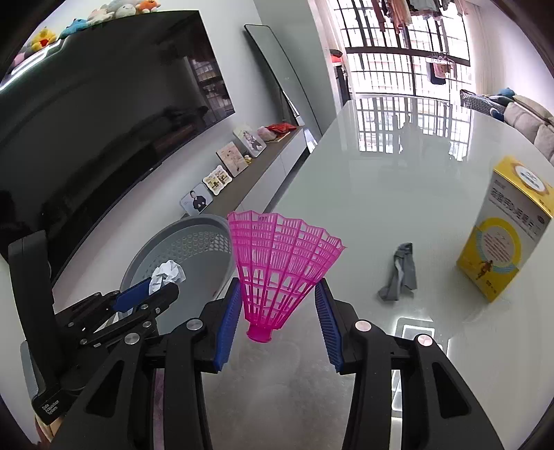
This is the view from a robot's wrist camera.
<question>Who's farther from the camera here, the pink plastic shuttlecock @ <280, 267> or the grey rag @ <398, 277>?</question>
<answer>That would be the grey rag.</answer>
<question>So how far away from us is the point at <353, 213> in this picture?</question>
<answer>The depth is 25.8 cm.</answer>
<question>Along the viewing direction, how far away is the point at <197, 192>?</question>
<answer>100.6 cm or so.</answer>
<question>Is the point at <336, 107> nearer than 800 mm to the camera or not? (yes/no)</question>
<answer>no</answer>
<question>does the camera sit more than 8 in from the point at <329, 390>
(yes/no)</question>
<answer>no</answer>
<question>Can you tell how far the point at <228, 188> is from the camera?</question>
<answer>I'd estimate 113.0 cm.</answer>
